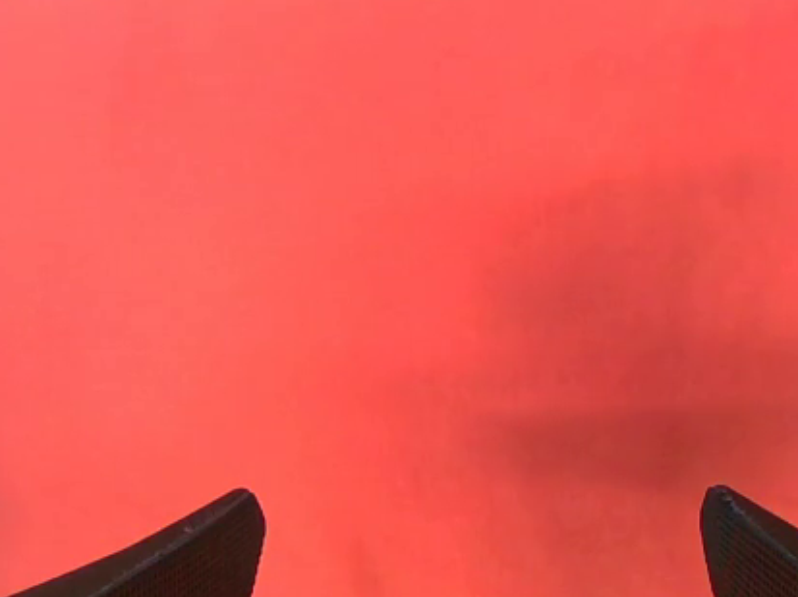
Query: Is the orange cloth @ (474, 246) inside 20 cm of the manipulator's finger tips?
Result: yes
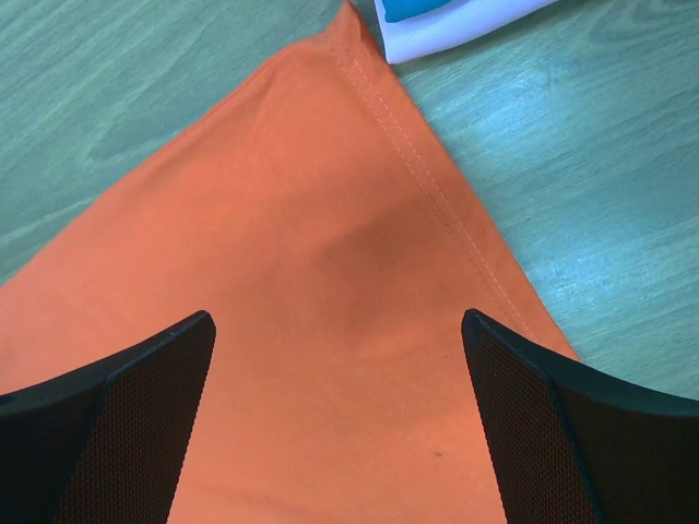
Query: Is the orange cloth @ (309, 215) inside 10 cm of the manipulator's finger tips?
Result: yes
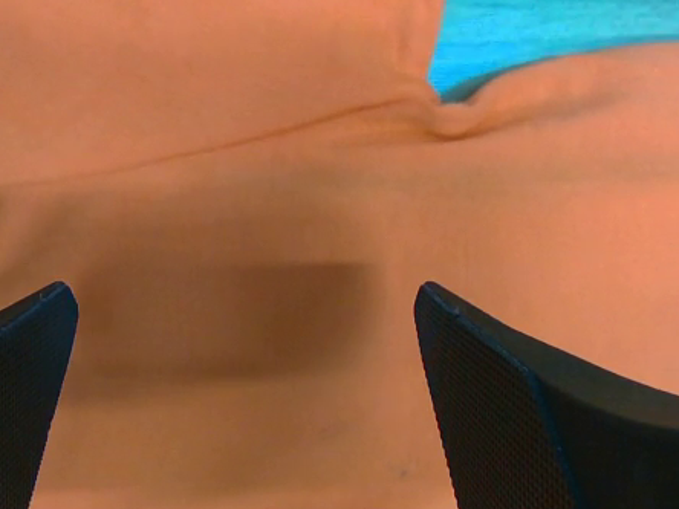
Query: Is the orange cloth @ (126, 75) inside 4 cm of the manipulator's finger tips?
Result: no
